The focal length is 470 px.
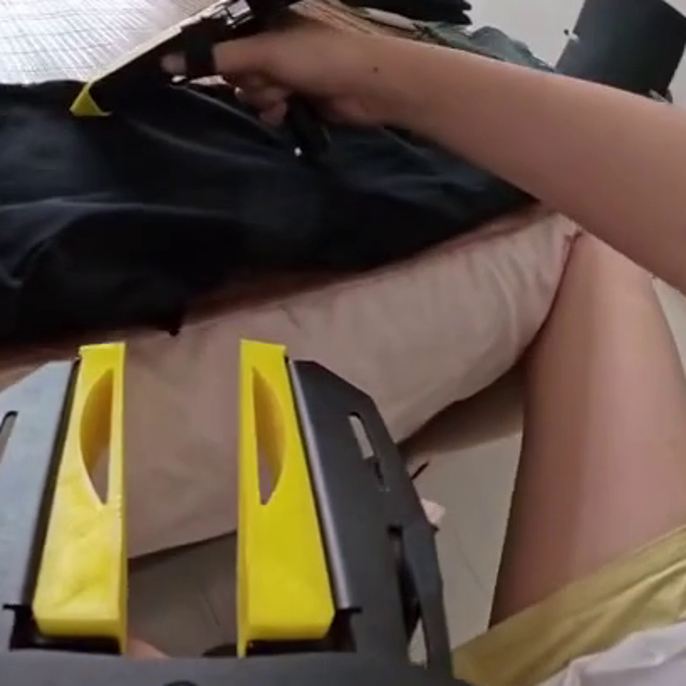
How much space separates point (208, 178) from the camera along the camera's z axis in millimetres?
398

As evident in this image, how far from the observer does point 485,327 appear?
555 millimetres

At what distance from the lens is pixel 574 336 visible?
60.3 cm

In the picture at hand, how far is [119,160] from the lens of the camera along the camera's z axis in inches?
14.65

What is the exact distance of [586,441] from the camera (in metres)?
0.526

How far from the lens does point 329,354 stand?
0.404 m

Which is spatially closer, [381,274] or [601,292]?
[381,274]

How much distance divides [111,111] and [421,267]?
1.148 feet

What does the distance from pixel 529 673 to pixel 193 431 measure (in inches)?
15.16

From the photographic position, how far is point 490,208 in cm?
54.5

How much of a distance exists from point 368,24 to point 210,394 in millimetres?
1026

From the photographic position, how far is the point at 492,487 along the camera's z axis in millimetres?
1456

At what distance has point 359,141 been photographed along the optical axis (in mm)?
540

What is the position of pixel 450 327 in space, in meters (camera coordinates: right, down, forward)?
(0.114, -0.016, 0.509)

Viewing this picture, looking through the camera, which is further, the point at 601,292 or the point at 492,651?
the point at 601,292

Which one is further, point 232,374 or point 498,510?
point 498,510

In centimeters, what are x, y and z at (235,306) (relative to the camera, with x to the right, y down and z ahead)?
(-7.8, -2.7, 34.3)

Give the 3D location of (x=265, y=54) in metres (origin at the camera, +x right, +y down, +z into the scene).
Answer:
(-0.049, -0.237, 0.350)

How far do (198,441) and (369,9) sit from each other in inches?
45.22

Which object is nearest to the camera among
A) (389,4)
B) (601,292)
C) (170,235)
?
(170,235)

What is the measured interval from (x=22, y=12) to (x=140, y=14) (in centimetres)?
21.8

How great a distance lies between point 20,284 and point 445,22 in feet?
4.637

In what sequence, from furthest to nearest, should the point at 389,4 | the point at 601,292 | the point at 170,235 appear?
the point at 389,4 → the point at 601,292 → the point at 170,235
